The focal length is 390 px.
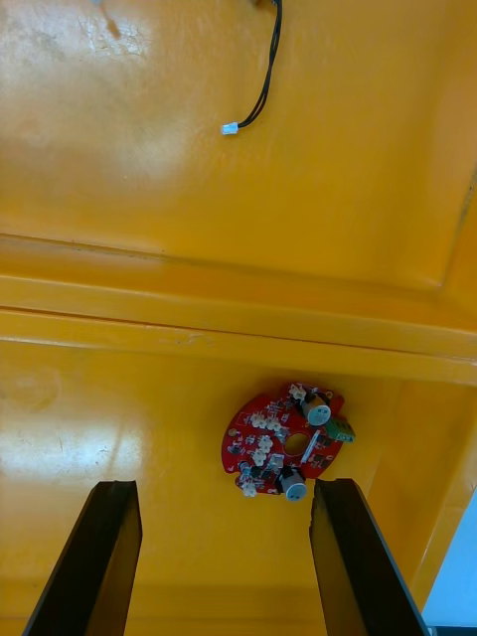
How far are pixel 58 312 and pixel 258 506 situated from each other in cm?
21.8

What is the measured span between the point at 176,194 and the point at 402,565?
0.920 ft

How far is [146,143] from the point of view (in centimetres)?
21.5

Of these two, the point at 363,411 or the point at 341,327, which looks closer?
the point at 341,327

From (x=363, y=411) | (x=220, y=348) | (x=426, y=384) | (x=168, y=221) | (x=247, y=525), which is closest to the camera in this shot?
(x=220, y=348)

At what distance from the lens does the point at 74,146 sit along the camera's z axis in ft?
0.69

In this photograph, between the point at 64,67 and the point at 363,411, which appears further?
the point at 363,411

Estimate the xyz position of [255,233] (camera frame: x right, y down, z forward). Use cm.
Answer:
(1.6, -4.5, 23.5)

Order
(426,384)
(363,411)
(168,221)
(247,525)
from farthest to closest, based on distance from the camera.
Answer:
(247,525) → (363,411) → (426,384) → (168,221)

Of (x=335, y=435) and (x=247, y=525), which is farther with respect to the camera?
(x=247, y=525)

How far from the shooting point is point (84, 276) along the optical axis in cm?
18.3

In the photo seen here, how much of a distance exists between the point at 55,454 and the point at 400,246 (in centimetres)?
26.9

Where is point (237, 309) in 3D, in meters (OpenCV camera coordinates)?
(0.004, 0.001, 0.182)

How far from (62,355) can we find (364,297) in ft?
0.62

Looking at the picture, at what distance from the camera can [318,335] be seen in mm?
189

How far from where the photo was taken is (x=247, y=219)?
0.23m

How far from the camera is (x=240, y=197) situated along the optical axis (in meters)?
0.23

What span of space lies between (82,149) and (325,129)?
136 millimetres

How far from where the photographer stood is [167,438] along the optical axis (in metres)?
0.27

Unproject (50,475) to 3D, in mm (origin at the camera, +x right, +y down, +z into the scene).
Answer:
(-126, 118, 273)

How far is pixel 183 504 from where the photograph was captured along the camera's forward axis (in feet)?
0.95

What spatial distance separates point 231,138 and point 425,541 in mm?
267

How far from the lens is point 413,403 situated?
10.33 inches
